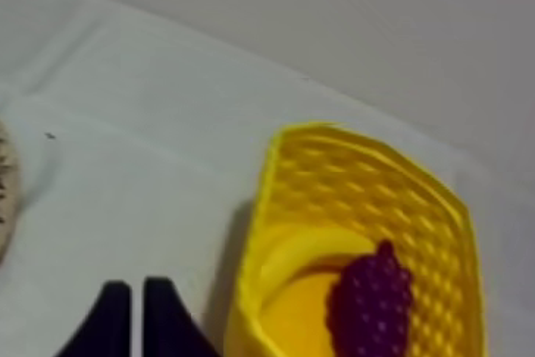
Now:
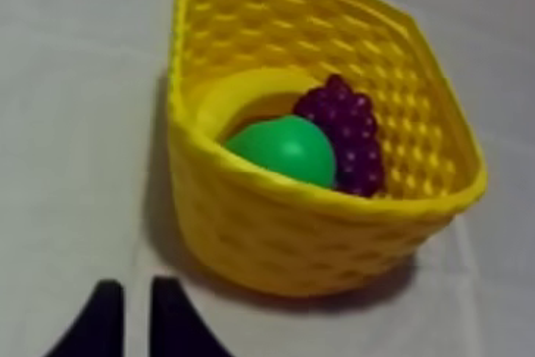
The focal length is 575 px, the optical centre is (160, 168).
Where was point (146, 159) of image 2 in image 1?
[207, 289]
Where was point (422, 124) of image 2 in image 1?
[450, 313]
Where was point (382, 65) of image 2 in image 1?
[432, 242]
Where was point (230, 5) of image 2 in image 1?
[311, 164]
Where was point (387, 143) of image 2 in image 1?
[416, 318]
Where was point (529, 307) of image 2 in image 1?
out of view
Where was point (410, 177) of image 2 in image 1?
[427, 356]
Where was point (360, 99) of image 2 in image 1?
[403, 274]
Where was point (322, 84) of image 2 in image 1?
[374, 252]
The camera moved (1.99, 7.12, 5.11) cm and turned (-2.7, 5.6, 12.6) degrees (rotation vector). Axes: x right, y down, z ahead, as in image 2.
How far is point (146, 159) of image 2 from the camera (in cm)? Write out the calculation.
Match in image 1: (207, 289)
Lens distortion: small
With the camera's turn undone = (207, 289) rotated by (2.7, -5.6, -12.6) degrees = (173, 254)
Parallax in y = 254 - 159 = 95 px
Pixels from centre = 254 - 168 = 86 px
Depth = (focal length × move down - pixels from centre × move ahead) / parallax = (575 × 7.12 - 86 × 5.11) / 95 = (4094 - 439.46) / 95 = 3654.54 / 95 = 38.5 cm
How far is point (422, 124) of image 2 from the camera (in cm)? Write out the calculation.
Match in image 1: (450, 313)
Lens distortion: too large to triangulate
Depth by eye ≈ 34.5 cm
